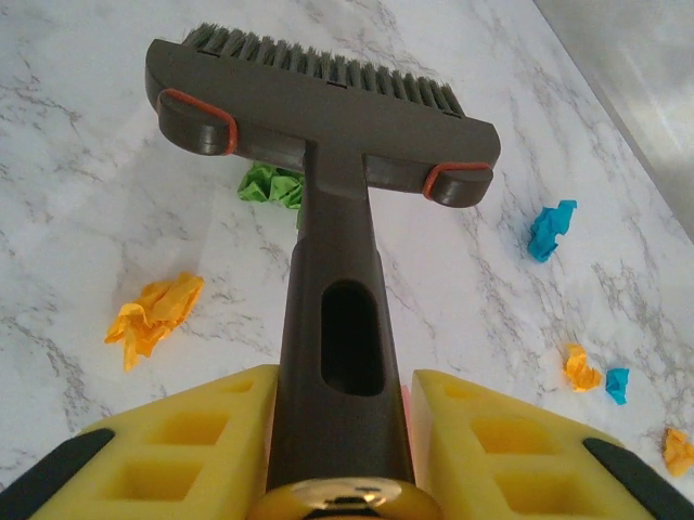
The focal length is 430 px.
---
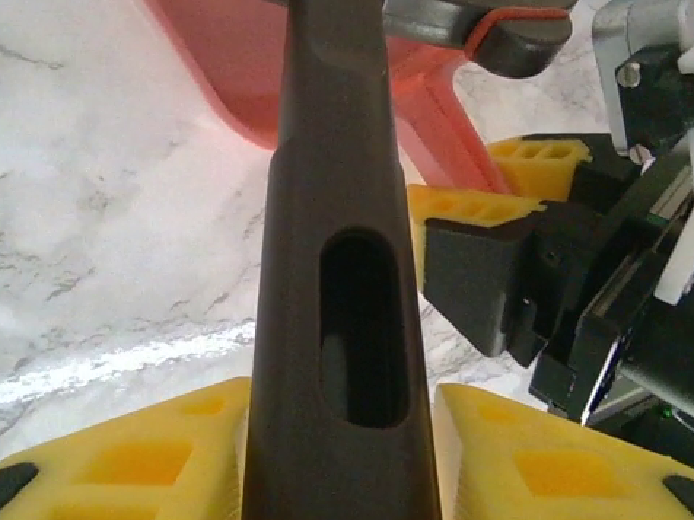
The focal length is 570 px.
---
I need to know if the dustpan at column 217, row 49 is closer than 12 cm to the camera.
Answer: No.
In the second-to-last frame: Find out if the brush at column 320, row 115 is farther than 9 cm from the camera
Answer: Yes.
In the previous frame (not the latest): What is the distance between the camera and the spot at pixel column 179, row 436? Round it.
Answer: The distance between the lens and the spot at pixel column 179, row 436 is 7 cm.
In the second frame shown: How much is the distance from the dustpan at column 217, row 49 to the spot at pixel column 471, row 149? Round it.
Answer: The distance separating the dustpan at column 217, row 49 and the spot at pixel column 471, row 149 is roughly 10 cm.
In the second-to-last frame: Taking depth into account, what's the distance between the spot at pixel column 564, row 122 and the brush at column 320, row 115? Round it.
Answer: From the spot at pixel column 564, row 122 to the brush at column 320, row 115 it is 39 cm.
